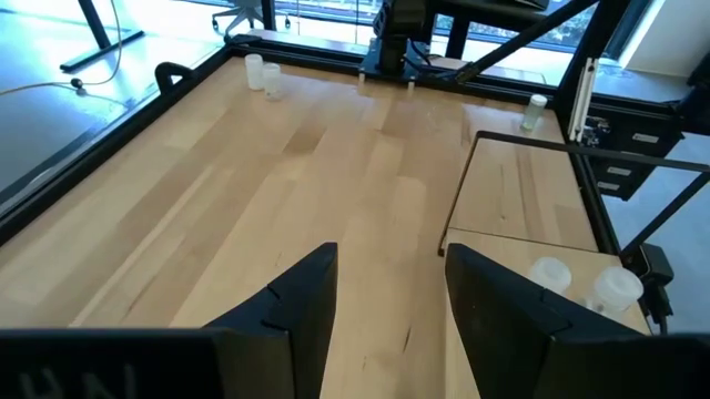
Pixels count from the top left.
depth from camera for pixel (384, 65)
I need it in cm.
76.1 cm or so.
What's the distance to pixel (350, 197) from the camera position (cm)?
51.7 cm from the camera.
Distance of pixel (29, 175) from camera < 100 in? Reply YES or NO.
YES
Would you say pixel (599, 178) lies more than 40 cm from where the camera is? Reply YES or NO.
YES
